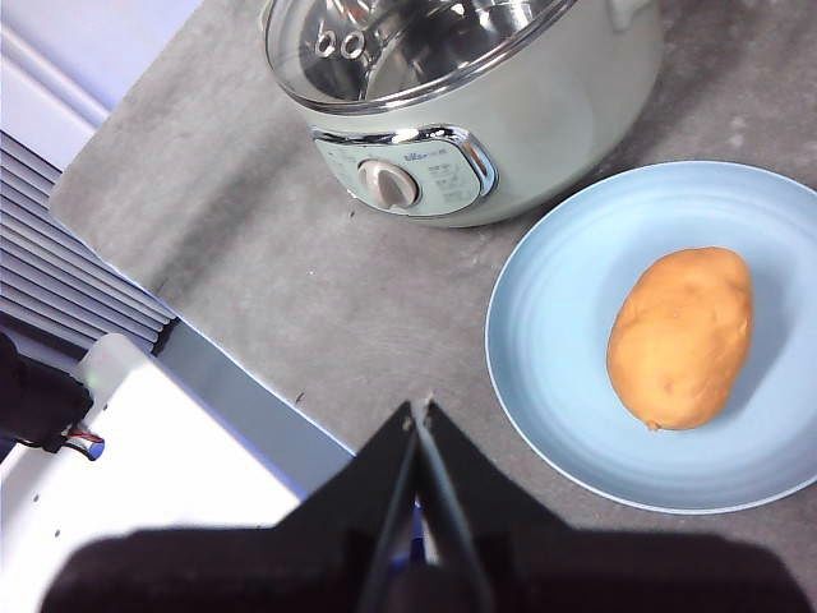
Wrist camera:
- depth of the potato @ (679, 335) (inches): 10.4
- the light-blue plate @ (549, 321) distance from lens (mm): 354
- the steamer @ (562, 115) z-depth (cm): 32.2
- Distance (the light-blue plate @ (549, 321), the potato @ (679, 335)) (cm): 9.7
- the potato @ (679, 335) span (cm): 9.2
